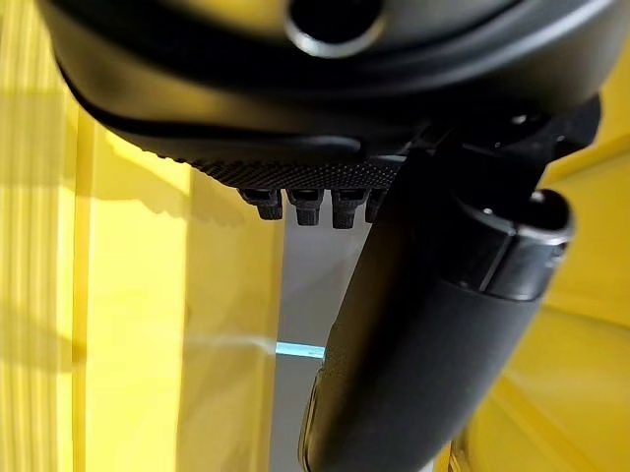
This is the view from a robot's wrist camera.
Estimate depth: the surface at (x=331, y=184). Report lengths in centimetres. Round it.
9 centimetres from the camera.
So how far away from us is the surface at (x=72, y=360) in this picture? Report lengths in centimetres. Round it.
Approximately 17 centimetres.
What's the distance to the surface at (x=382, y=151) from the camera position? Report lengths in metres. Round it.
That's 0.06 metres.
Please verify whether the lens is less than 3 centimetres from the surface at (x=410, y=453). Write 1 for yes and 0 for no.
0
